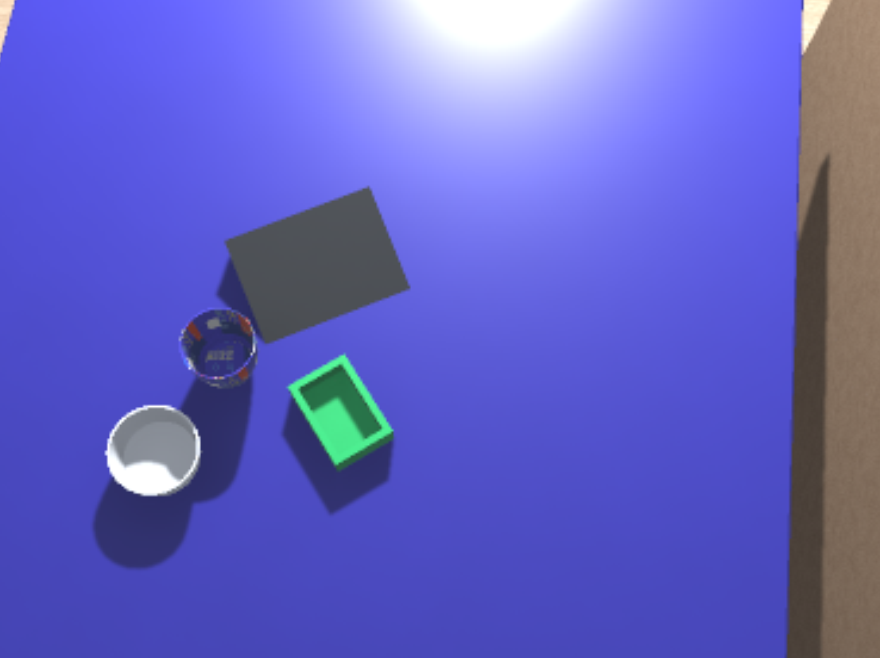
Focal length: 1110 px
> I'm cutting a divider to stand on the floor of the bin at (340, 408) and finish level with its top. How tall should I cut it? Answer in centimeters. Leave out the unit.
1.5
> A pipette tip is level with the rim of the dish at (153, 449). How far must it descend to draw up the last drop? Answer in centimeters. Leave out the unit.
2.4
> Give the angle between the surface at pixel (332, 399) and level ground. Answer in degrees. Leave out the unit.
0
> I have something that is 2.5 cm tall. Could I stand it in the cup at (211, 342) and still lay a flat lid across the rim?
Yes.
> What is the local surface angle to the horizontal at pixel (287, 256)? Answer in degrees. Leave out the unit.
16
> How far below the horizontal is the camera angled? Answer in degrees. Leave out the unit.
68
